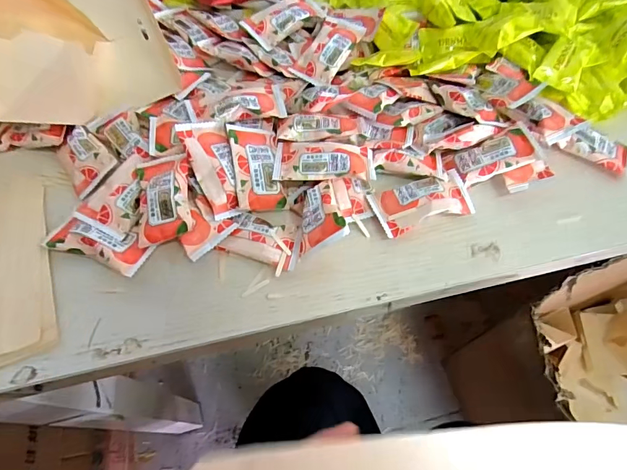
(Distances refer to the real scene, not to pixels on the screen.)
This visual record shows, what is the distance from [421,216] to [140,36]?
0.278m

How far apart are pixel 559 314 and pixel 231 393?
2.335 ft

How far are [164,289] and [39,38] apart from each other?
0.188 metres

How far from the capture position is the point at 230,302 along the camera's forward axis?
28.2cm

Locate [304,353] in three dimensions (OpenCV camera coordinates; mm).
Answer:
(-22, 278, 970)

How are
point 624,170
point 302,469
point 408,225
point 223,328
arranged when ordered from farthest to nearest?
point 624,170 > point 408,225 > point 223,328 > point 302,469

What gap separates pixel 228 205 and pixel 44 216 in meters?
0.135

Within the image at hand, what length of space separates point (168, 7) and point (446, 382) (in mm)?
917

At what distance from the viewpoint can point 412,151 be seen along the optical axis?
12.81 inches

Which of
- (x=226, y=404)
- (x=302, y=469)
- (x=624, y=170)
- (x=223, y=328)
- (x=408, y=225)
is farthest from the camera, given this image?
(x=226, y=404)

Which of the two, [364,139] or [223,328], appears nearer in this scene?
[223,328]

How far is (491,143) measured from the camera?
0.324m

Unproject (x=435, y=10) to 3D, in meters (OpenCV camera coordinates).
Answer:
(0.108, -0.199, 0.366)

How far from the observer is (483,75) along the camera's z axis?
1.206 ft

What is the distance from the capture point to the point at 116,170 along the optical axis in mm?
308

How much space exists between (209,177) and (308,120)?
0.088 m

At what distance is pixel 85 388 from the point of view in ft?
1.296

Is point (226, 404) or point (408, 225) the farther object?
point (226, 404)

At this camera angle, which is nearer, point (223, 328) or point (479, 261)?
point (223, 328)

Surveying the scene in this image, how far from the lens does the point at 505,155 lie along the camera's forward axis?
31.7 cm

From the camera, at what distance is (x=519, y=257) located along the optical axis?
309 millimetres

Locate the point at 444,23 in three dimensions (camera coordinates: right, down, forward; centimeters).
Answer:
(11.6, -18.7, 36.6)

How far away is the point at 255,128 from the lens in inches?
13.03
